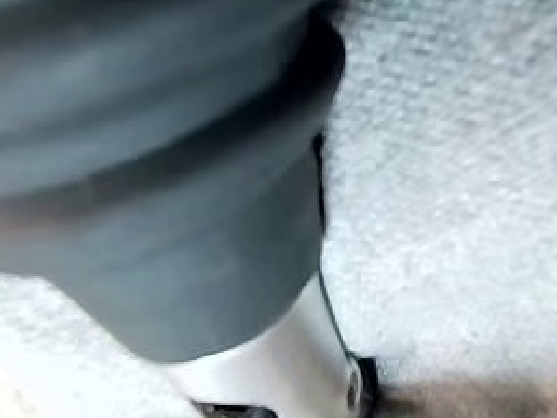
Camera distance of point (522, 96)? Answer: Looking through the camera, point (522, 96) is about 6.8 cm away.
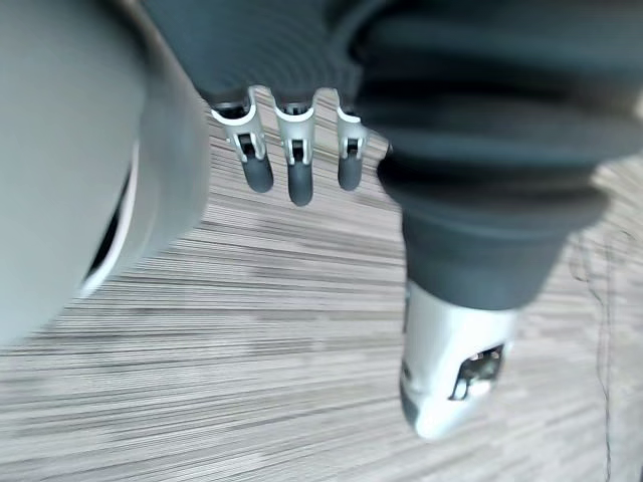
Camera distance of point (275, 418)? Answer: Looking through the camera, point (275, 418) is about 66.6 cm away.
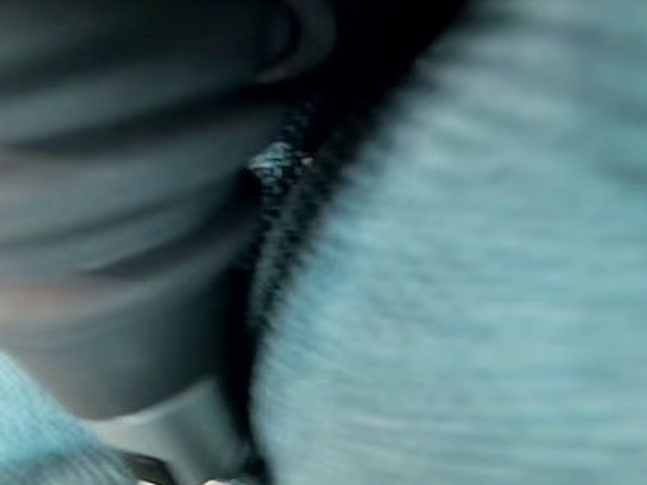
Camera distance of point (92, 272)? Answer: Looking through the camera, point (92, 272) is about 7.9 cm away.
